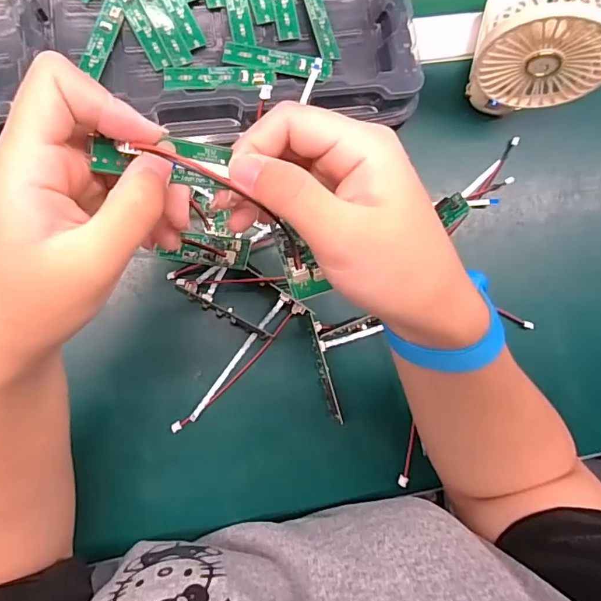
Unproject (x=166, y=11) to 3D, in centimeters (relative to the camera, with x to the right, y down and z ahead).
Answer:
(-10.3, -22.2, 33.0)

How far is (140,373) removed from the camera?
0.354 m

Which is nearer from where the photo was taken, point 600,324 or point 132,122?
point 132,122

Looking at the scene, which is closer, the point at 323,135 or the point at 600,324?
the point at 323,135

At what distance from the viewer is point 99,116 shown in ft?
0.475

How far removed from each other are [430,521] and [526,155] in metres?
0.309

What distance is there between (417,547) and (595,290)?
11.11 inches

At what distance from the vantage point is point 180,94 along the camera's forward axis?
12.28 inches

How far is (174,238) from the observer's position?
19.9cm

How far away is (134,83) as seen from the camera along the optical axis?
0.328 m

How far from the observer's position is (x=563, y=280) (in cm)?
42.0

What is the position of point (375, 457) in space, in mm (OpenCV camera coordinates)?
(54, 116, 374)

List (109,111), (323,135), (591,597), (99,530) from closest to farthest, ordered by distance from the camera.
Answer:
(109,111) → (323,135) → (591,597) → (99,530)

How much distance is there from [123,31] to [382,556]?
1.270 ft

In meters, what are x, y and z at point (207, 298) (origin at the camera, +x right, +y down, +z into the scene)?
(-0.071, -0.003, 0.347)

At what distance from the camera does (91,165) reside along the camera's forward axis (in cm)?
16.2

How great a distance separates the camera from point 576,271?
1.382 feet

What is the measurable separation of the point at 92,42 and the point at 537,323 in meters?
0.424

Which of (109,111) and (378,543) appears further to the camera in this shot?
(378,543)

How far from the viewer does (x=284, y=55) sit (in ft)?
1.130

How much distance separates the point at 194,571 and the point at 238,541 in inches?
2.67

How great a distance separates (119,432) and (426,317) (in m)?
0.260

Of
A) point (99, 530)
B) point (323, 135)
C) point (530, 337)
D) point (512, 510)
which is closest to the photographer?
point (323, 135)
